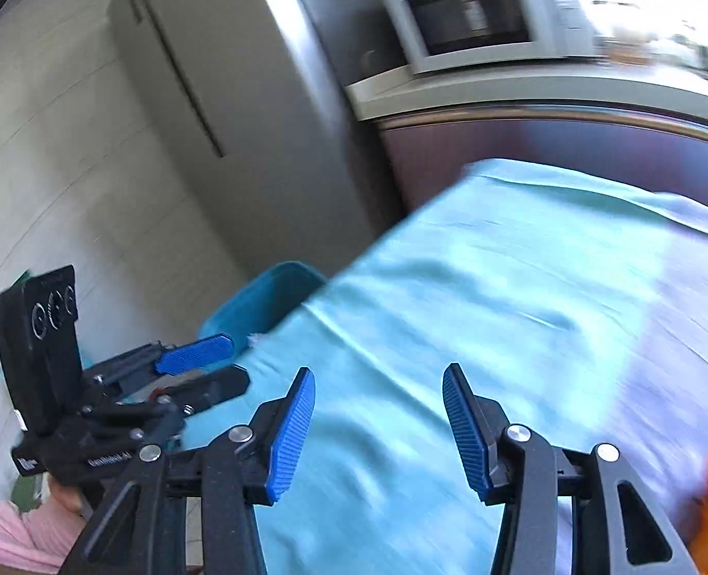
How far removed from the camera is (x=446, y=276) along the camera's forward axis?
0.763ft

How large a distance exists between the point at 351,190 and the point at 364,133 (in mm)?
139

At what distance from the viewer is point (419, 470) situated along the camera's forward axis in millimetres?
139

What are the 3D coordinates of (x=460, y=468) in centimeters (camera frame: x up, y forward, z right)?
(-8.9, 13.1, 5.1)

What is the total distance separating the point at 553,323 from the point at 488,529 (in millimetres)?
126

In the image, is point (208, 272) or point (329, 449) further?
point (208, 272)

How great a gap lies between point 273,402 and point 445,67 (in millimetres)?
786

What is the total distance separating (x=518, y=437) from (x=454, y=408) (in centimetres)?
3.1

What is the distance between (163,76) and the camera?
73.7 centimetres

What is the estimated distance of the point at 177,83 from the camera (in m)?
0.727

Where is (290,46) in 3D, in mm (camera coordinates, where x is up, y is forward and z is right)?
(464, 471, -133)

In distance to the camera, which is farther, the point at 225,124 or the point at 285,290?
the point at 225,124

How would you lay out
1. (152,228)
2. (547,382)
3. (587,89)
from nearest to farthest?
(547,382) < (587,89) < (152,228)

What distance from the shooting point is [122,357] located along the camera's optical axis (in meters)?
0.188

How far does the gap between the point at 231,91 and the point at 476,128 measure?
1.936 ft

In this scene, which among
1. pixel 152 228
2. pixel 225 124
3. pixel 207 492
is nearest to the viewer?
pixel 207 492

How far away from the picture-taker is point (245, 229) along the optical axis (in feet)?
3.784

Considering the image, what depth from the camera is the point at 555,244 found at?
0.690ft

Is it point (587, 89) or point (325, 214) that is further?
point (325, 214)

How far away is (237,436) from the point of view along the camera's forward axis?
0.076 m

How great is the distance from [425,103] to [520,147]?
0.631 feet

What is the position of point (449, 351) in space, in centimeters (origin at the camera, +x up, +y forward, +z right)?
(-4.0, 18.5, 5.9)

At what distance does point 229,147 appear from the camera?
828 millimetres
